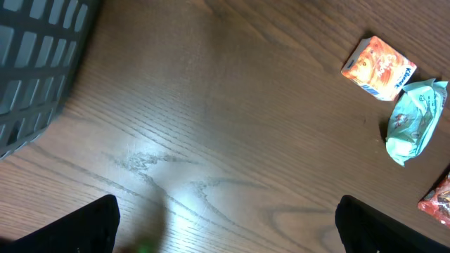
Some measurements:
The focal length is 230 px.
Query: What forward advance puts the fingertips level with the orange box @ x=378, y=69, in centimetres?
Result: 21.2 centimetres forward.
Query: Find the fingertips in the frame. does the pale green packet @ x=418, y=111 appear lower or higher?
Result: The pale green packet @ x=418, y=111 is higher in the frame.
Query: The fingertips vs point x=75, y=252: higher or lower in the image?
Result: In the image, the fingertips appear higher than point x=75, y=252.
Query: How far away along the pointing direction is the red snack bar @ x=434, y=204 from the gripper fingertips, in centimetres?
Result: 20.7 centimetres ahead.
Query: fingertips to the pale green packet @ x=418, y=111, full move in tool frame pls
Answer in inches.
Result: The gripper should go 10.2 inches right, 1.7 inches down and 8.4 inches forward.
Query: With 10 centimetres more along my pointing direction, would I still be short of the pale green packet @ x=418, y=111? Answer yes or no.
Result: yes
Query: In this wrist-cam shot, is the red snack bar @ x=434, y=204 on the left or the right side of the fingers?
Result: My answer: right.
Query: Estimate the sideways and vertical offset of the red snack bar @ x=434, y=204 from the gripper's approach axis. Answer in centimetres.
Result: The in-plane displacement from the gripper axis to the red snack bar @ x=434, y=204 amounts to 34.0 centimetres right and 20.4 centimetres down.
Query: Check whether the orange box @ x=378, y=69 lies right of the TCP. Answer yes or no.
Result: yes
